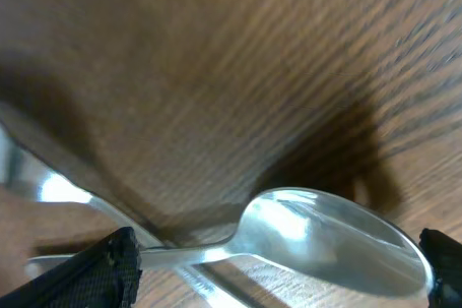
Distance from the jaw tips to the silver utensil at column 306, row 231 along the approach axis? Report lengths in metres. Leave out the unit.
0.008
